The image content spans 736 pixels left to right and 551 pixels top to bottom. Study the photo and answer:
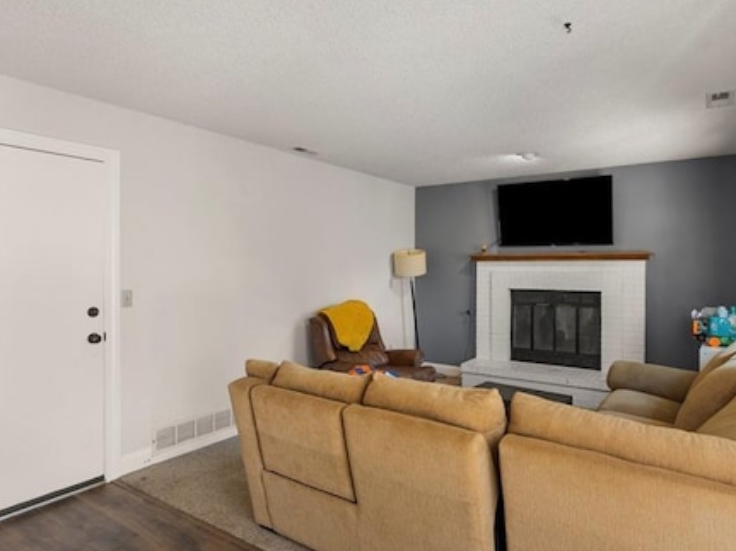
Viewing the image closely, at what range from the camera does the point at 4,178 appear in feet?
9.30

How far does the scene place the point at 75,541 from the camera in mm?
2551

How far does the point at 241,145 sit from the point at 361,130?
1096 millimetres

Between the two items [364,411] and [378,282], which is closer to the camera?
[364,411]

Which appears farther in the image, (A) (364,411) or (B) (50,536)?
(B) (50,536)

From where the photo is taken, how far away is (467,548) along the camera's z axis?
5.44 ft

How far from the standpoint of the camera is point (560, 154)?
163 inches

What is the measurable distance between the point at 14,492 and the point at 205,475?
1.01 meters

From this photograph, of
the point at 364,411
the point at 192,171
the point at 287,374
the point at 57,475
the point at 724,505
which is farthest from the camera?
the point at 192,171

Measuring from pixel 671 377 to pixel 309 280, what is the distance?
3.22m

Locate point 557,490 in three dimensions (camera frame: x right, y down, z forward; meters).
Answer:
(0.62, 0.69, 1.44)

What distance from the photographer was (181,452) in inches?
143

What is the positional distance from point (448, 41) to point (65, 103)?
241 centimetres

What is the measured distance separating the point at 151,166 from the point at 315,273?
1.81 metres

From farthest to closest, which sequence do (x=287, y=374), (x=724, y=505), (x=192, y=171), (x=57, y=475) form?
(x=192, y=171) > (x=57, y=475) > (x=287, y=374) > (x=724, y=505)

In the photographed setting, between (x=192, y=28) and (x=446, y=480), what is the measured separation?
2.19 metres

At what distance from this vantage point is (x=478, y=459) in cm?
158

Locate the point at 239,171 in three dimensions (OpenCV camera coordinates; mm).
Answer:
(-1062, -884, 4034)

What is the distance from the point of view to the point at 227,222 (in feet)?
13.0

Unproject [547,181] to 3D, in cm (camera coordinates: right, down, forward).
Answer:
(201, -104, 494)

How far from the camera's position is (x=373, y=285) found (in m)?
5.48

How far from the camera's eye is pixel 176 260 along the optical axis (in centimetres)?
362

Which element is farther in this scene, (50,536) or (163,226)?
(163,226)
